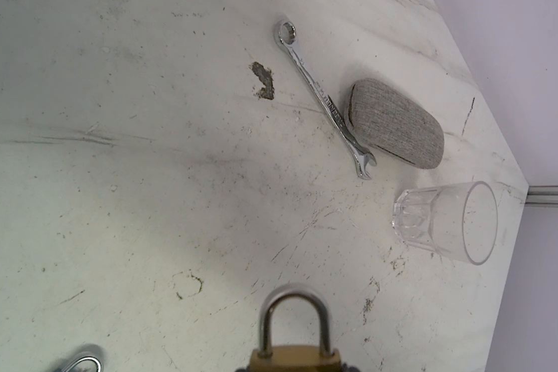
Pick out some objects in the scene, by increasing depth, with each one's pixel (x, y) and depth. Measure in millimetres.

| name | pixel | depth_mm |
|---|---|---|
| silver wrench | [285, 35] | 304 |
| clear drinking glass | [459, 221] | 335 |
| gray fabric case | [381, 117] | 339 |

